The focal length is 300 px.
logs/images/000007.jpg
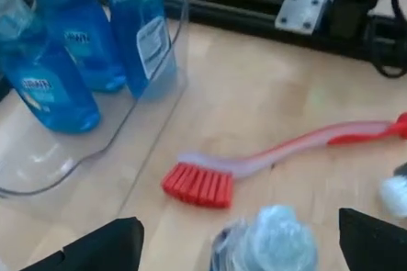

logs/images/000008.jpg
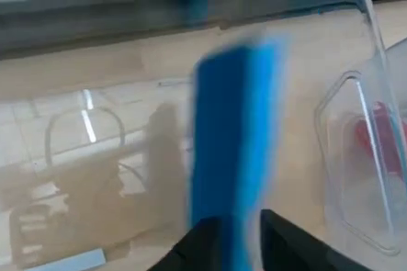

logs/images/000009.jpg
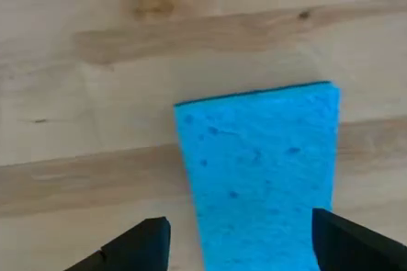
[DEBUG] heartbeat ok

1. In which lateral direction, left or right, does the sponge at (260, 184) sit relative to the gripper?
Right.
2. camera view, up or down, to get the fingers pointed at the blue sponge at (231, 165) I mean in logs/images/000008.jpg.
Up.
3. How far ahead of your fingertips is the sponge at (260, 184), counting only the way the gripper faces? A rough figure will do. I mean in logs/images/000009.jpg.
0.02 m.
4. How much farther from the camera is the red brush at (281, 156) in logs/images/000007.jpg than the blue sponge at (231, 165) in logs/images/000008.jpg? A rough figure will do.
0.20 m.
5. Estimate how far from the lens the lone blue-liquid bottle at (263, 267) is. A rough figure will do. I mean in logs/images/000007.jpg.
0.10 m.
